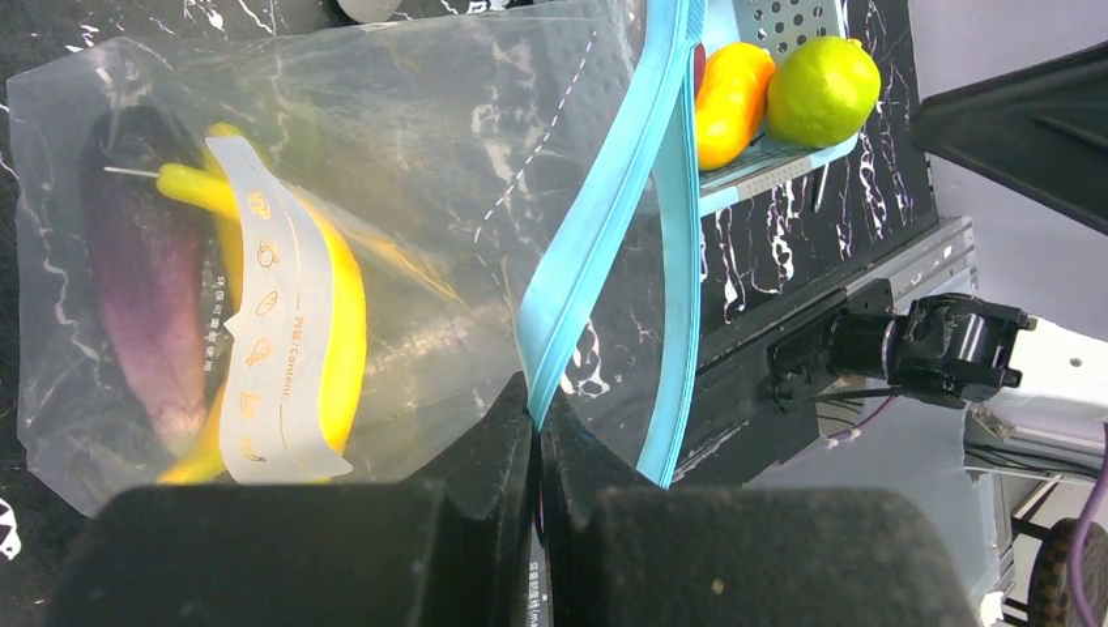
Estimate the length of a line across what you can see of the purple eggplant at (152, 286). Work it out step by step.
True span ≈ 16.7 cm
Endpoints: (130, 107), (174, 453)
Span in the image = √((174 - 130)² + (453 - 107)²) = 349 px
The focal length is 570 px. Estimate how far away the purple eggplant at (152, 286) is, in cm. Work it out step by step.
Depth = focal length · true span / span in the image = 570 · 16.7 / 349 = 27.3 cm
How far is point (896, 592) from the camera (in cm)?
3.0
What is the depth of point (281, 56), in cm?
29.6
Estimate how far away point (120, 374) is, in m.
0.268
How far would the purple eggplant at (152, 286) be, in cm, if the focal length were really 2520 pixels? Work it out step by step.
Depth = focal length · true span / span in the image = 2520 · 16.7 / 349 = 120.6 cm
